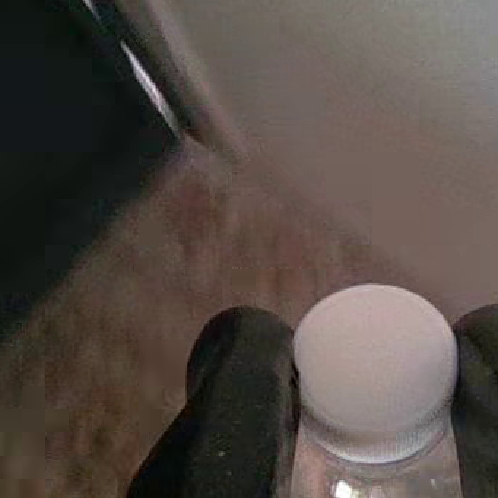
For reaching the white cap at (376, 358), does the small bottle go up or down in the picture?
Up.

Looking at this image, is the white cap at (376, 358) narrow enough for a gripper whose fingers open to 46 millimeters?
Yes.

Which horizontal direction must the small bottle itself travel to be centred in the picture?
Left.

